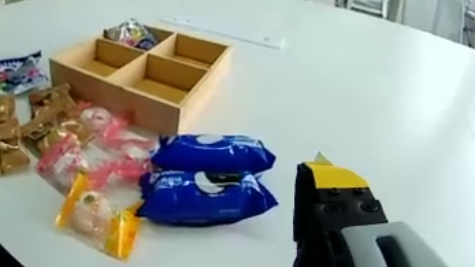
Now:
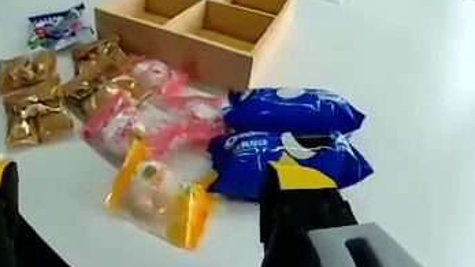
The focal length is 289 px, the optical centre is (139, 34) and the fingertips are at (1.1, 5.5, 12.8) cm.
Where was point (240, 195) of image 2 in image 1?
[164, 220]
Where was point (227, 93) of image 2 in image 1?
[158, 137]
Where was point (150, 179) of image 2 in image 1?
[90, 205]
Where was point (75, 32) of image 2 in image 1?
[32, 79]
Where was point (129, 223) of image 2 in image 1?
[74, 239]
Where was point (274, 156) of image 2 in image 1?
[187, 190]
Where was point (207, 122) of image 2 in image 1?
[138, 162]
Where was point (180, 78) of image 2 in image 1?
[119, 123]
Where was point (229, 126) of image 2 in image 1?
[156, 165]
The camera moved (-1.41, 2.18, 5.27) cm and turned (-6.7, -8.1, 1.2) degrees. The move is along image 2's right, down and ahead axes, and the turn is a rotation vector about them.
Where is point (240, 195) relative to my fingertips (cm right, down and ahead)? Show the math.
Same point in image 1: (164, 220)
Lens distortion: too large to triangulate
Depth ≈ 15.6 cm
Right of the camera ≈ 6.4 cm
Down from the camera ≈ 10.3 cm
Offset = (right, down, depth) - fingertips = (6.4, 10.3, 15.6) - (1.1, 5.5, 12.8) = (5.3, 4.8, 2.8) cm
Would closing now pinch that exact spot? no
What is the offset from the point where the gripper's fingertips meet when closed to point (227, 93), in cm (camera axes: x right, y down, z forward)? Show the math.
Same point in image 1: (158, 137)
Lens distortion: too large to triangulate
Depth ≈ 24.3 cm
Right of the camera ≈ 7.8 cm
Down from the camera ≈ 5.2 cm
Offset = (right, down, depth) - fingertips = (7.8, 5.2, 24.3) - (1.1, 5.5, 12.8) = (6.7, -0.3, 11.5) cm
Would closing now pinch that exact spot? no
